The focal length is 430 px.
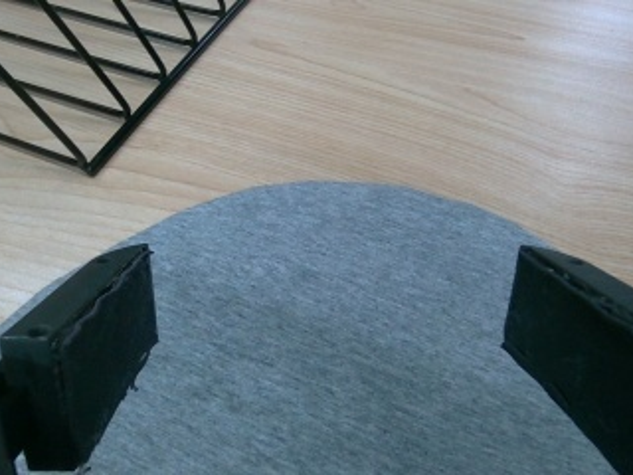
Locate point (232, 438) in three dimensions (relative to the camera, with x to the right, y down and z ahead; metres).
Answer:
(-0.025, 0.058, 0.123)

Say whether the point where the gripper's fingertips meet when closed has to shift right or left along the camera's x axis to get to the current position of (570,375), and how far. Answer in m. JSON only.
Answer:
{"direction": "right", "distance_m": 0.043}

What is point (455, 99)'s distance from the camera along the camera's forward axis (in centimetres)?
21.6

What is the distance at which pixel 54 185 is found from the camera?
175mm

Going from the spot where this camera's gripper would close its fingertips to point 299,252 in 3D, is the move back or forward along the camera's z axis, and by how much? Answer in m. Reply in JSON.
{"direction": "forward", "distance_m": 0.042}

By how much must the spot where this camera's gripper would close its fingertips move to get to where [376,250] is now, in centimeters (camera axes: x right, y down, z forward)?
(1.9, -0.2, 4.5)

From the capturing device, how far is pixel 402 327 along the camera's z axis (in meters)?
0.143

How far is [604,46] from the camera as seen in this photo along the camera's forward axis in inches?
9.73

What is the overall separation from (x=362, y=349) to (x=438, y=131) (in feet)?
0.378

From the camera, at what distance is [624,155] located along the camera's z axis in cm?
20.1

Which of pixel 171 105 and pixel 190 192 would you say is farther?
pixel 171 105

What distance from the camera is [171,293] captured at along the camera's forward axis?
0.143 m

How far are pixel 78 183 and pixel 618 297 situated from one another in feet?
0.608

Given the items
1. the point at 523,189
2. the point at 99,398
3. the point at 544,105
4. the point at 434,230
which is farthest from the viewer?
the point at 544,105

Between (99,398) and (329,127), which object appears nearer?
(99,398)

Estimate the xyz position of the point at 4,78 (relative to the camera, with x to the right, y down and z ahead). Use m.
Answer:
(-0.111, -0.057, 0.146)

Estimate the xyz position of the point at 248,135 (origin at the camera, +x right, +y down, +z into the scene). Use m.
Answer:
(-0.032, -0.047, 0.196)

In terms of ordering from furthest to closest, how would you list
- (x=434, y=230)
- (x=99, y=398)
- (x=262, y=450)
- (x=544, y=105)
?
1. (x=544, y=105)
2. (x=434, y=230)
3. (x=262, y=450)
4. (x=99, y=398)

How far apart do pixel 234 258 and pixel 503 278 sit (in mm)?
95

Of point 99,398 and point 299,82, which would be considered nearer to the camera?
point 99,398

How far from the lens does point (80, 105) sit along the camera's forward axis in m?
0.201

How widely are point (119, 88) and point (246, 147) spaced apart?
76 millimetres

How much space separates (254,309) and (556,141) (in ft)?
0.526

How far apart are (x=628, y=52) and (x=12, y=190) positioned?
31.8 centimetres

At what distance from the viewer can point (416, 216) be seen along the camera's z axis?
0.546 feet

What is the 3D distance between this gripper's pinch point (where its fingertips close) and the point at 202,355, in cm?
5.4

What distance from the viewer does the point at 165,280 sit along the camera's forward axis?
145 mm
